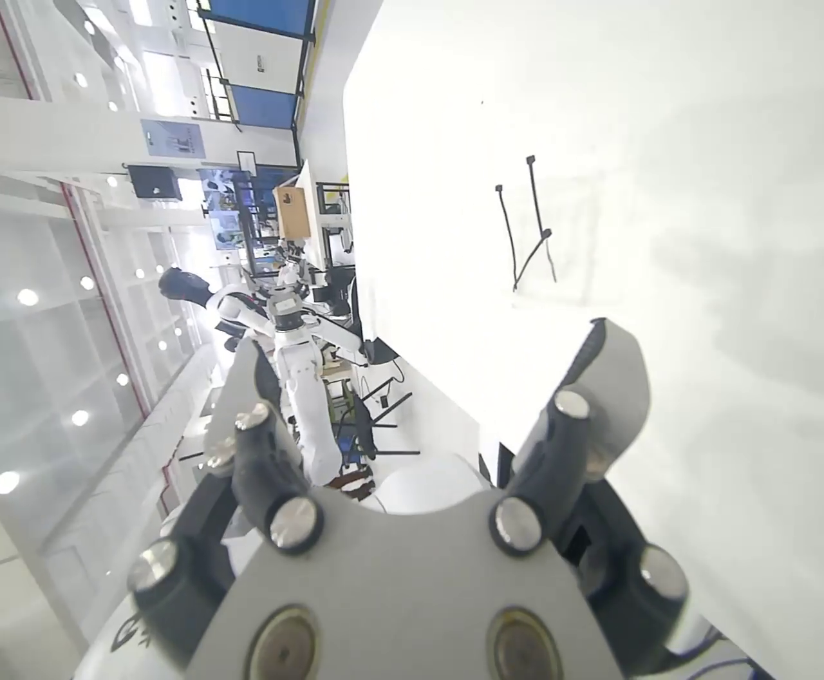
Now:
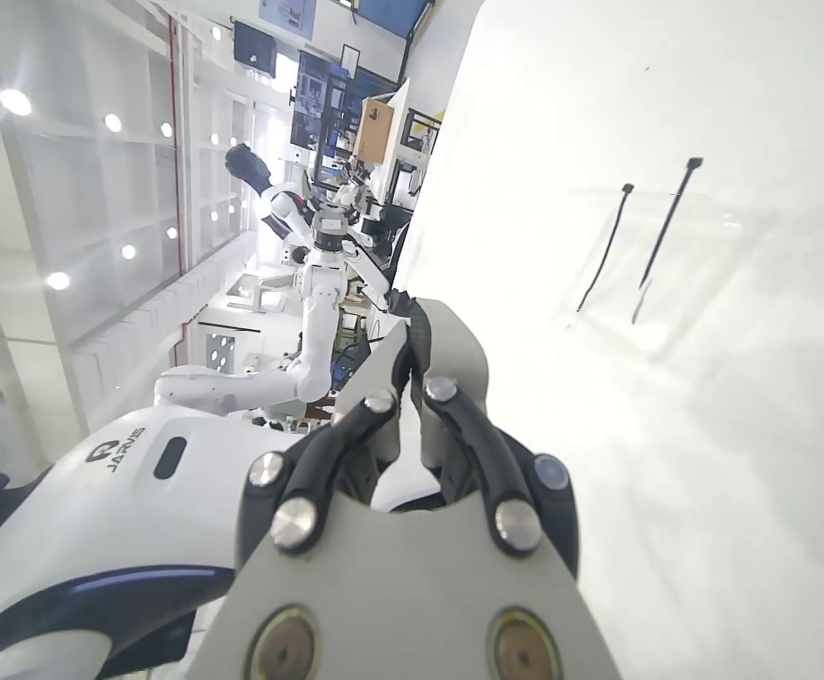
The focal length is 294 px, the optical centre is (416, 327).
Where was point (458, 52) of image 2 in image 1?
[338, 126]
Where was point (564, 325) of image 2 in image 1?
[509, 306]
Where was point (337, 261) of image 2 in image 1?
[303, 335]
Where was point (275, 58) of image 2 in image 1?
[177, 184]
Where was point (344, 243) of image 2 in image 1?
[303, 318]
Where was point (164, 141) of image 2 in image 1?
[88, 295]
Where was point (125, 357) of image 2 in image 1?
[108, 531]
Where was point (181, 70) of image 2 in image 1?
[86, 225]
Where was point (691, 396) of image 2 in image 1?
[618, 317]
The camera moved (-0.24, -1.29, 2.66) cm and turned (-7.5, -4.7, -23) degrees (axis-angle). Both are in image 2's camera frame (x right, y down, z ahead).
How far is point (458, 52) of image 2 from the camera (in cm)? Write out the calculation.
Match in image 1: (338, 126)
Lens distortion: small
Corrected for the turn = (338, 126) rotated by (7.5, 4.7, 23) degrees = (456, 54)
Disparity in x = 456 − 458 = -2 px, too small to triangulate
Depth by eye ≈ 225.8 cm
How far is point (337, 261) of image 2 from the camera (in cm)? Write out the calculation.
Match in image 1: (303, 335)
Lens distortion: small
Corrected for the turn = (303, 335) rotated by (7.5, 4.7, 23) degrees = (341, 258)
Disparity in x = 341 − 337 = 4 px, too small to triangulate
Depth by eye ≈ 66.6 cm
